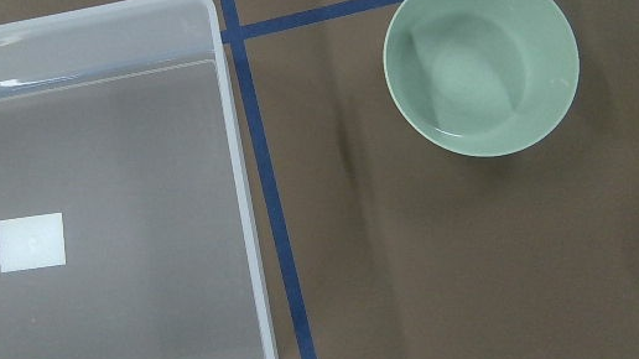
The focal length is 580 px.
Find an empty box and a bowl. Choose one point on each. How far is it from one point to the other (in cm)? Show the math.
Empty box: pixel (218, 50), depth ≈ 31.4 cm
Bowl: pixel (483, 62), depth ≈ 40.3 cm
Gap across the image ≈ 17.5 cm
Depth gap = 40.3 - 31.4 = 8.9 cm
Straight-line distance = √(gap across the image² + depth gap²) = √(17.5² + 8.9²) = 19.6 cm
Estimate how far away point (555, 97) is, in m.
0.37
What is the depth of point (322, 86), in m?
0.41
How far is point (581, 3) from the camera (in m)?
0.41
